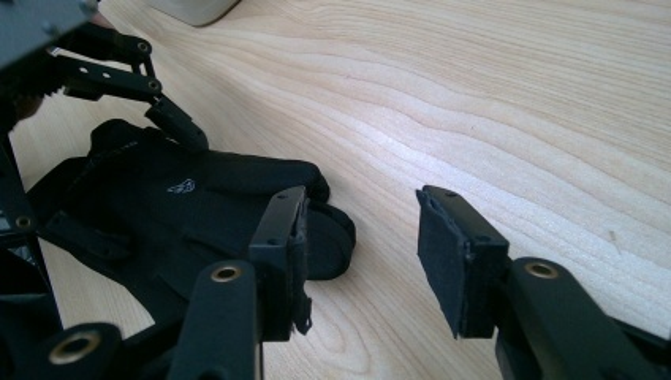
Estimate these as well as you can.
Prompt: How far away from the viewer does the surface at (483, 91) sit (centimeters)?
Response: 19

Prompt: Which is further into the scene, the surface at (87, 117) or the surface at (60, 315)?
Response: surface at (87, 117)

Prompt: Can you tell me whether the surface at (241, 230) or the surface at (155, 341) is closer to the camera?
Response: surface at (155, 341)

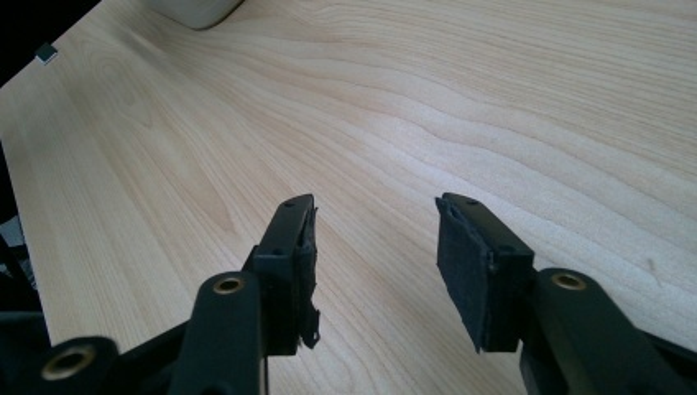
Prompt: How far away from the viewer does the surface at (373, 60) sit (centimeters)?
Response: 22

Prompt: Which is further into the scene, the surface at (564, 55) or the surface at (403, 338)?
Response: surface at (564, 55)

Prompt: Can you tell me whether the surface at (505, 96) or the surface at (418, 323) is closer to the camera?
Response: surface at (418, 323)

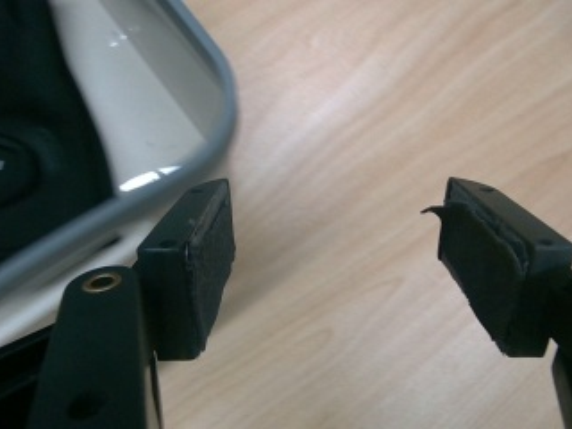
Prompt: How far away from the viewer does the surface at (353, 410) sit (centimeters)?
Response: 19

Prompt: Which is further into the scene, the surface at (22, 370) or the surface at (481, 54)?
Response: surface at (481, 54)

